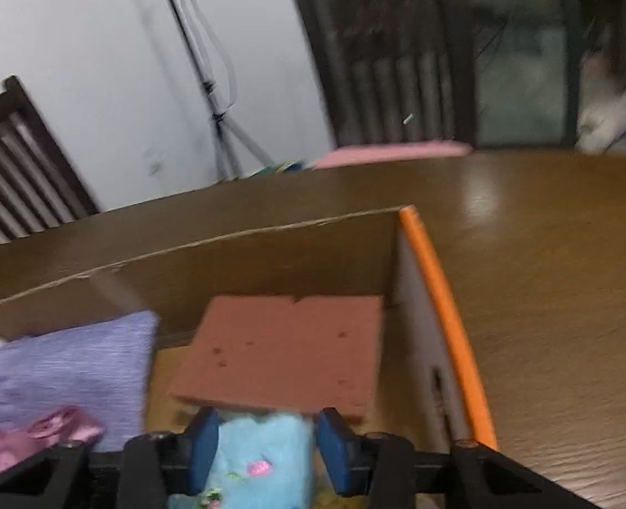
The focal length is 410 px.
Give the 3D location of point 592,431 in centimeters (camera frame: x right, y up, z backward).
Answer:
(14.0, -7.8, -15.4)

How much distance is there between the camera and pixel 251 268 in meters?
0.221

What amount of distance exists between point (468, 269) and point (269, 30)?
4.954ft

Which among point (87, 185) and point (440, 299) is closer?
point (440, 299)

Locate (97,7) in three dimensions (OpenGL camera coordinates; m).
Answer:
(-0.707, 0.903, -1.115)

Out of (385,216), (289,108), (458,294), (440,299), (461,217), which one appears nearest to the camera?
(440,299)

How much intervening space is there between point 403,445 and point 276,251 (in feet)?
0.459

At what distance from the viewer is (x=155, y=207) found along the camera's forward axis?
417 mm

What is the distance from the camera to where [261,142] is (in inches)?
69.00

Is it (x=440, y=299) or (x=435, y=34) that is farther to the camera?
(x=435, y=34)

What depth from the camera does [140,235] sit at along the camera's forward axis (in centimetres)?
37.9

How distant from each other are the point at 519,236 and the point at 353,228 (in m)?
0.140

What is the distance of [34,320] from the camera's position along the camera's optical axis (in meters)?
0.246

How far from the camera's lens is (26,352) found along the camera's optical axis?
0.220 meters

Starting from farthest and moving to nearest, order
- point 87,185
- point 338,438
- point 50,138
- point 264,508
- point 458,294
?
1. point 87,185
2. point 50,138
3. point 458,294
4. point 264,508
5. point 338,438

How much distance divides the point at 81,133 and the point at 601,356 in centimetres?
126.1

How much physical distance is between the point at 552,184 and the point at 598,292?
0.126 metres

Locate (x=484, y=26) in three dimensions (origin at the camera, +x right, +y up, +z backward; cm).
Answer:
(75.5, 101.0, -149.0)

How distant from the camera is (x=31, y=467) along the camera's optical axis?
2.53 inches

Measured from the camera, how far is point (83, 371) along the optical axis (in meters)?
0.204

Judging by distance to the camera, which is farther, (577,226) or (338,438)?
(577,226)

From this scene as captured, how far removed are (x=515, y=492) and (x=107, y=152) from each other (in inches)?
52.75

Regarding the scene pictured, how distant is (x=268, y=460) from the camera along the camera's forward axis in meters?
0.145
